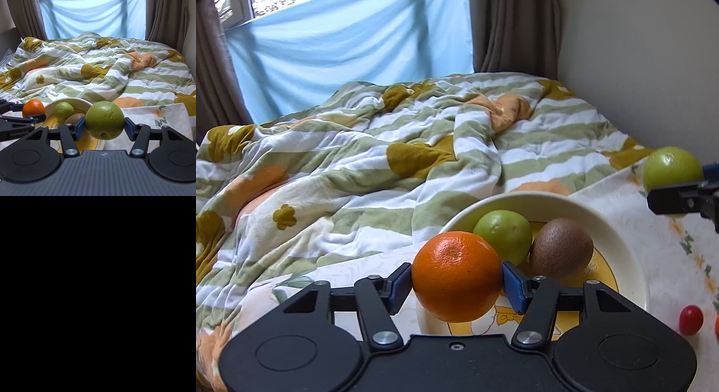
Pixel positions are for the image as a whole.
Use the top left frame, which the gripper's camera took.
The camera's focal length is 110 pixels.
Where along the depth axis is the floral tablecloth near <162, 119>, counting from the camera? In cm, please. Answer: approximately 25.6cm
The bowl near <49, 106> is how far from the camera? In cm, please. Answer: approximately 28.6cm
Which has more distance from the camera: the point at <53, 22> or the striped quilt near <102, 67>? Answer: the point at <53, 22>
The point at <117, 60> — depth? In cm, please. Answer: approximately 66.3cm
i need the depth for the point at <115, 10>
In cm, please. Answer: approximately 95.6cm
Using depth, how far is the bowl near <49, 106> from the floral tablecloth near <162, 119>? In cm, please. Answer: approximately 30.4cm
